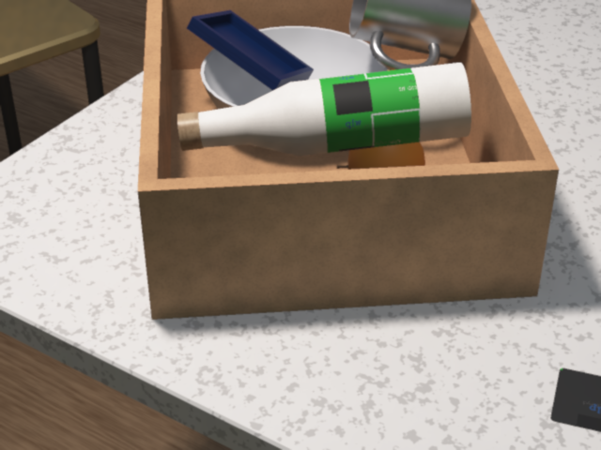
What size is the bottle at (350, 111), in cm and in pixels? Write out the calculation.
Physical span: about 23.1 cm
Opposite edges: (178, 132), (469, 98)
Span in pixels = sqrt((469 - 178)^2 + (132 - 98)^2) = 293 px
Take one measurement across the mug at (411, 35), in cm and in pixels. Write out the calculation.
Physical span: about 10.2 cm
Opposite edges: (350, 35), (465, 35)
Span in pixels = 465 - 350 = 115 px
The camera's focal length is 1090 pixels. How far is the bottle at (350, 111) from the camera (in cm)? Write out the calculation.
Distance from the camera = focal length * physical span / span in pixels = 1090 * 23.1 / 293 = 85.9 cm
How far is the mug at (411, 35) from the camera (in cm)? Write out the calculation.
Distance from the camera = focal length * physical span / span in pixels = 1090 * 10.2 / 115 = 96.7 cm
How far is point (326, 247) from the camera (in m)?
0.803
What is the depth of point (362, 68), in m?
1.067
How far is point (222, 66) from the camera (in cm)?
106.2
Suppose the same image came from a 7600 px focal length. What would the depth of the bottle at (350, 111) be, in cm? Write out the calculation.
Distance from the camera = focal length * physical span / span in pixels = 7600 * 23.1 / 293 = 599.2 cm
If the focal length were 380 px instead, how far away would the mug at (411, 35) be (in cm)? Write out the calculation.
Distance from the camera = focal length * physical span / span in pixels = 380 * 10.2 / 115 = 33.7 cm
